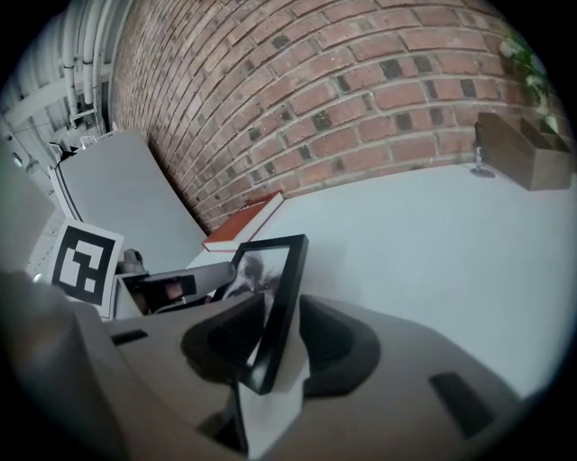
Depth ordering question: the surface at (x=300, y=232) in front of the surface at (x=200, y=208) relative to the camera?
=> yes
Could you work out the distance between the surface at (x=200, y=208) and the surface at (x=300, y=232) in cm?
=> 72 centimetres
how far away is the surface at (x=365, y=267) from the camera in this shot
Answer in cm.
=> 13 centimetres
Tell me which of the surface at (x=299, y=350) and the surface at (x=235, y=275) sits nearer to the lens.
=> the surface at (x=299, y=350)
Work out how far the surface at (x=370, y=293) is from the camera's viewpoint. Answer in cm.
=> 11 centimetres
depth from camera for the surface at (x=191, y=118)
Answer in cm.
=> 37 centimetres
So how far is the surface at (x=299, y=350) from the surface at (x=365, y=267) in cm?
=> 10 centimetres
